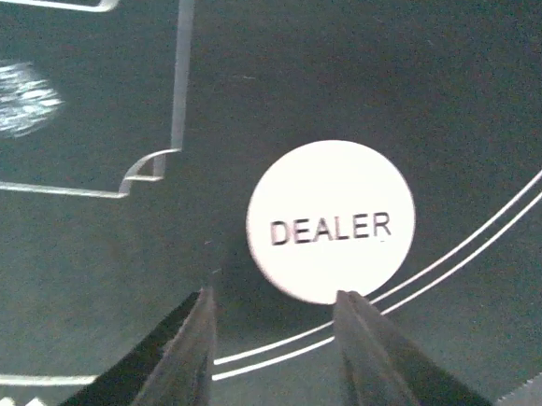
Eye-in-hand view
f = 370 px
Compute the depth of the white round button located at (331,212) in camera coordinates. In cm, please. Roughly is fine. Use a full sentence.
The white round button located at (331,212) appears at a camera distance of 10 cm.
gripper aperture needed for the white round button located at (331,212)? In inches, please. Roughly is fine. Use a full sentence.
Measured across, the white round button located at (331,212) comes to 2 in.
